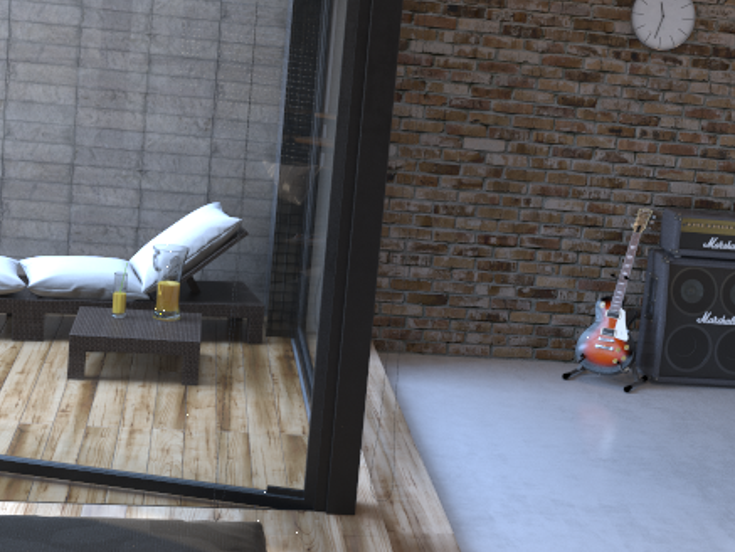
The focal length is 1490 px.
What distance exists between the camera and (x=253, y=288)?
509 cm

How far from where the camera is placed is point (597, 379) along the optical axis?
8.06 metres

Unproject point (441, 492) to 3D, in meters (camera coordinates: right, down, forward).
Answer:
(0.30, 0.88, 6.05)

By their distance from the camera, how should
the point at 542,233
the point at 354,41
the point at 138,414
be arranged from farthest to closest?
the point at 542,233 → the point at 138,414 → the point at 354,41

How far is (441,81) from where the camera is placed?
798cm

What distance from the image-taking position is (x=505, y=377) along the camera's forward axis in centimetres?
794

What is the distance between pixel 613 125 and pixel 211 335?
366 cm

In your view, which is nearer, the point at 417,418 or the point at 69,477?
the point at 69,477

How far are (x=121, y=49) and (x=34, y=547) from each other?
194cm

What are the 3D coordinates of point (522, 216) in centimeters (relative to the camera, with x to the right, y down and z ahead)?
(85, -33, 817)

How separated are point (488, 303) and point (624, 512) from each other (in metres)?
2.45

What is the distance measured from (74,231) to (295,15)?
1.05m

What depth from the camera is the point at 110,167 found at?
16.8 feet

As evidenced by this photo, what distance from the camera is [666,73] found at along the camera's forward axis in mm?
8087

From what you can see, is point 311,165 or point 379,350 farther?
point 379,350

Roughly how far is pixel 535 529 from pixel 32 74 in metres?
2.47

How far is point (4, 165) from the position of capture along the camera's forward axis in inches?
204

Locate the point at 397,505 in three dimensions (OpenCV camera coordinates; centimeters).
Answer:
(11, 85, 556)

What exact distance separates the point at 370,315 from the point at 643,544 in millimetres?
1504

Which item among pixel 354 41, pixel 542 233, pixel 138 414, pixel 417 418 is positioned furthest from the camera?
pixel 542 233

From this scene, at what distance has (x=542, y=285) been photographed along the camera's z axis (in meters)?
8.26

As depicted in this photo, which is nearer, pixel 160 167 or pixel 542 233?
pixel 160 167

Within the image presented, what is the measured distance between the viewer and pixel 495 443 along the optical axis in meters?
6.76
